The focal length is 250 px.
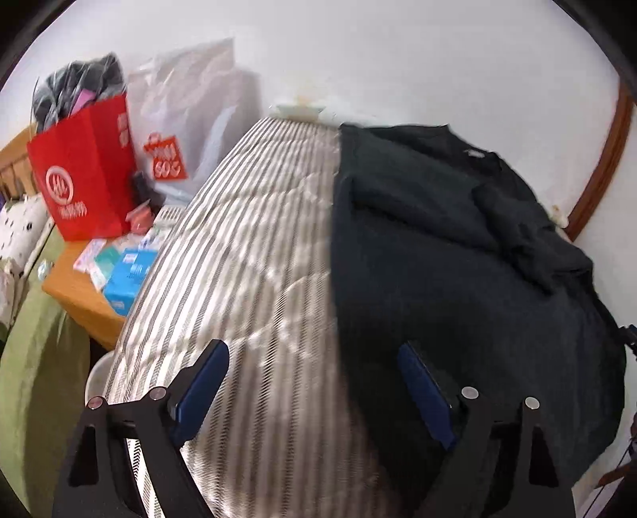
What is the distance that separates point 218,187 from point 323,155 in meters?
0.152

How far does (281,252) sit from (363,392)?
0.368 ft

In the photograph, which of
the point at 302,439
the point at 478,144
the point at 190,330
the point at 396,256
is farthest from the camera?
the point at 478,144

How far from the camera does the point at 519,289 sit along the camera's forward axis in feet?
0.649

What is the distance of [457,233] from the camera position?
0.724 feet

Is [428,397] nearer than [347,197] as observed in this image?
Yes

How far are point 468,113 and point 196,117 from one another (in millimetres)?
522

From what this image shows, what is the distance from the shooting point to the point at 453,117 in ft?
1.227

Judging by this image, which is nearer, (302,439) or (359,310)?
(302,439)

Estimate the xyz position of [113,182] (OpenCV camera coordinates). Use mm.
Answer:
(-351, -163, 304)

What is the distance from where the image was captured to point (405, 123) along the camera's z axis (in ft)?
1.326

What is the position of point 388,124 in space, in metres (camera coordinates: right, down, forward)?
(0.136, -0.276, 0.379)

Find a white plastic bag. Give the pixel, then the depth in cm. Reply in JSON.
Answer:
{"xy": [191, 103], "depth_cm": 28.4}

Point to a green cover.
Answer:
(36, 358)

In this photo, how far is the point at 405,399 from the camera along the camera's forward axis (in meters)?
0.119

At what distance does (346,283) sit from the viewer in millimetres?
165

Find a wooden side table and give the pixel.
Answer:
[80,291]

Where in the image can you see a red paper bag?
[86,171]

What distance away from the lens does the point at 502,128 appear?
0.358 meters

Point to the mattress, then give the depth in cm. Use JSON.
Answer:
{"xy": [247, 247], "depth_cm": 18.0}

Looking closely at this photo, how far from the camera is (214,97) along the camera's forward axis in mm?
305
